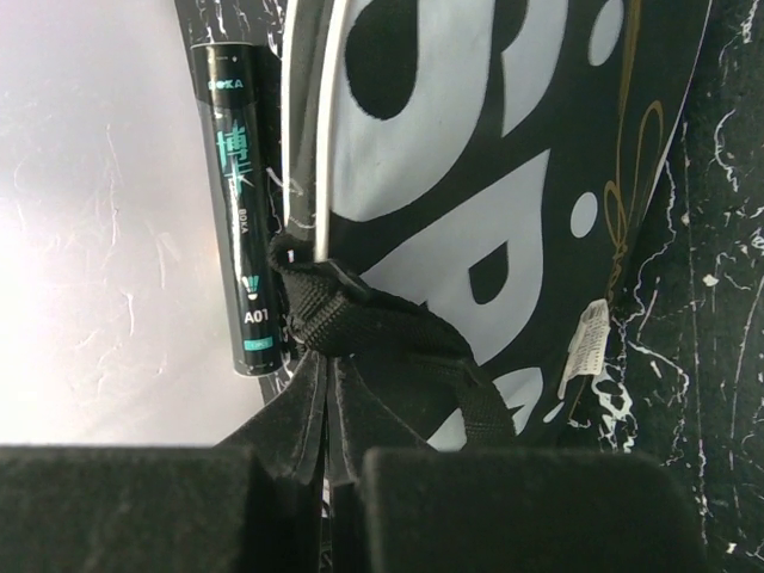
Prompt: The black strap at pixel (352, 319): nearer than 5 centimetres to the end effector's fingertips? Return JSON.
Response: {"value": true}

